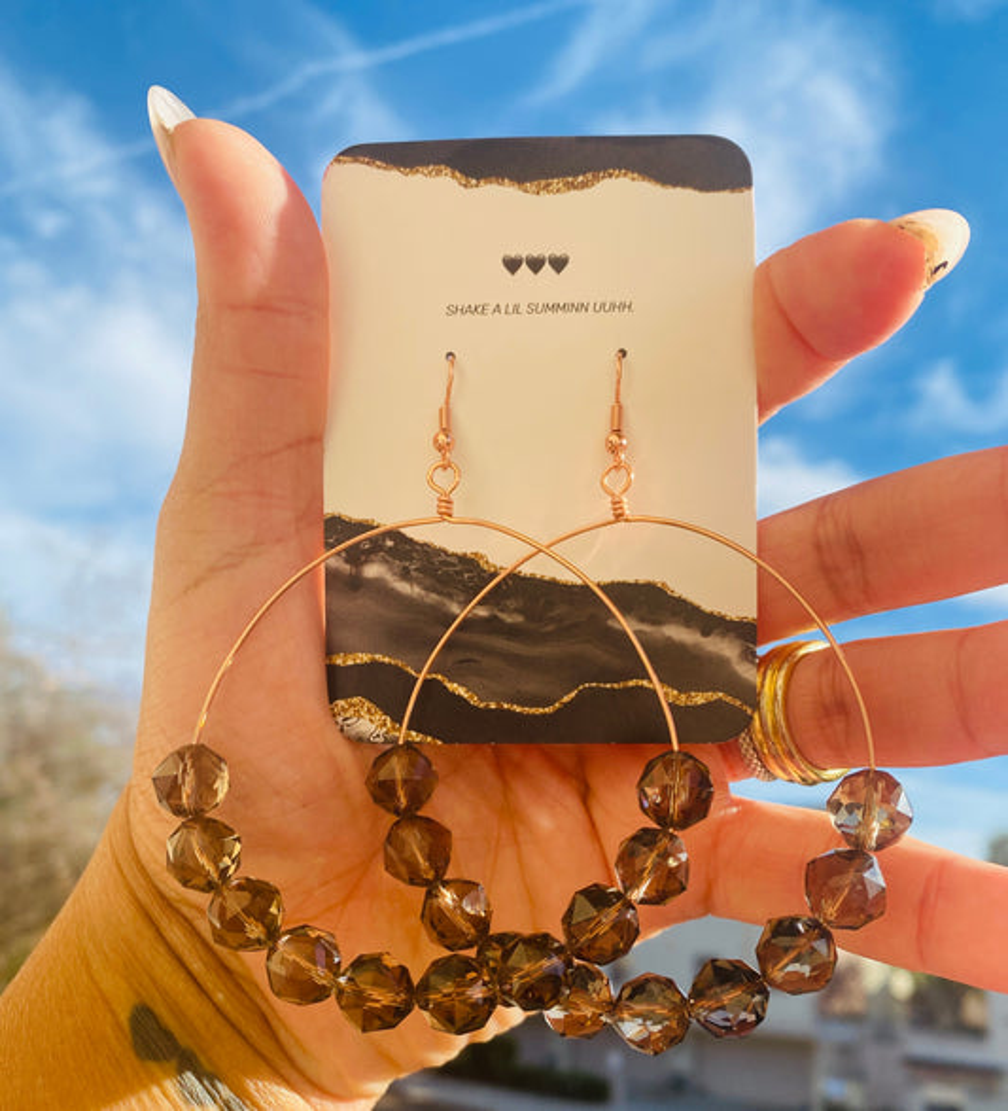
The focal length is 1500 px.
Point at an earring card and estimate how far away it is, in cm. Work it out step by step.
Location: (543, 438)
Opposite edges: (538, 142), (543, 739)
Apparent size = sqrt((543 - 538)^2 + (739 - 142)^2) = 597 px
Actual size: about 8.9 cm
Depth = focal length * actual size / apparent size = 1500 * 8.9 / 597 = 22.4 cm
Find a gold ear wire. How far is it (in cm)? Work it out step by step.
Location: (617, 451)
Opposite edges: (617, 519), (621, 347)
Apparent size = sqrt((621 - 617)^2 + (519 - 347)^2) = 172 px
Actual size: about 2.6 cm
Depth = focal length * actual size / apparent size = 1500 * 2.6 / 172 = 22.7 cm
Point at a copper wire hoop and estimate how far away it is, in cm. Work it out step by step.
Location: (454, 625)
Opposite edges: (250, 617), (617, 610)
Apparent size = sqrt((617 - 250)^2 + (617 - 610)^2) = 367 px
Actual size: about 5.3 cm
Depth = focal length * actual size / apparent size = 1500 * 5.3 / 367 = 21.7 cm
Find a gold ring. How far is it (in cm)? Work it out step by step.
Location: (772, 722)
Opposite edges: (778, 646), (782, 778)
Apparent size = sqrt((782 - 778)^2 + (778 - 646)^2) = 132 px
Actual size: about 2.0 cm
Depth = focal length * actual size / apparent size = 1500 * 2.0 / 132 = 22.7 cm
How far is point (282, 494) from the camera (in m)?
0.23
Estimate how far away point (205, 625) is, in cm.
22.1
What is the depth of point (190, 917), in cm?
22.2
